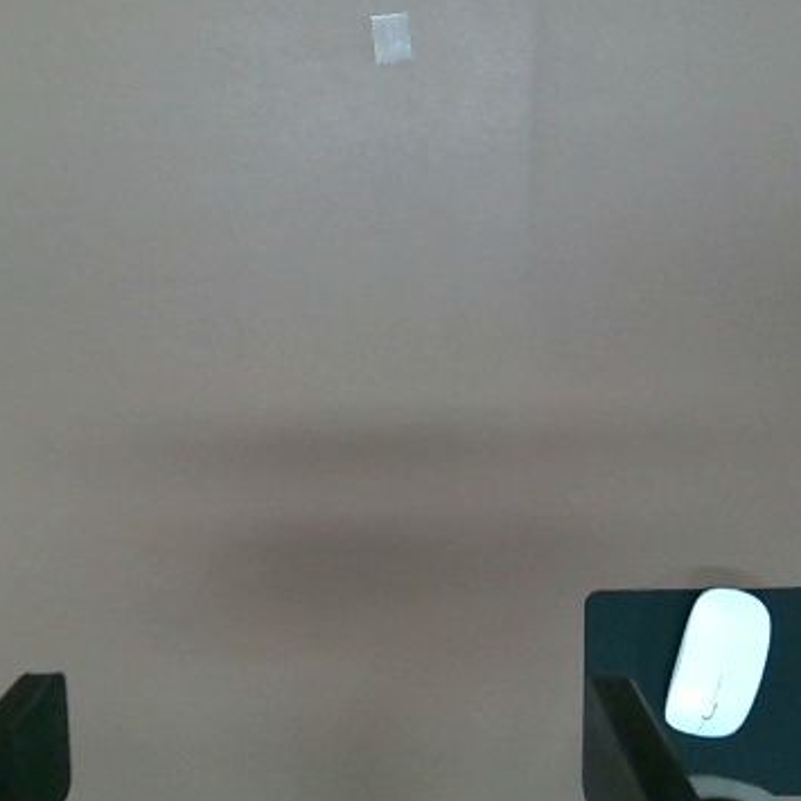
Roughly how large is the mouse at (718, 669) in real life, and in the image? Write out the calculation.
Real span: about 11.2 cm
Edge pixels: (700, 737), (740, 591)
Span in pixels = sqrt((740 - 700)^2 + (737 - 591)^2) = 151 px
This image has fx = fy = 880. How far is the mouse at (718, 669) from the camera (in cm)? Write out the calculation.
Distance from the camera = focal length * real span / span in pixels = 880 * 11.2 / 151 = 65.3 cm
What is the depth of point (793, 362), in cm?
59.1
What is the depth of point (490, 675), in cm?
63.6
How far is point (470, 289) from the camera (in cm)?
59.2
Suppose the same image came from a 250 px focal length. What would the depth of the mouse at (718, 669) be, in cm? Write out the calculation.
Distance from the camera = focal length * real span / span in pixels = 250 * 11.2 / 151 = 18.5 cm
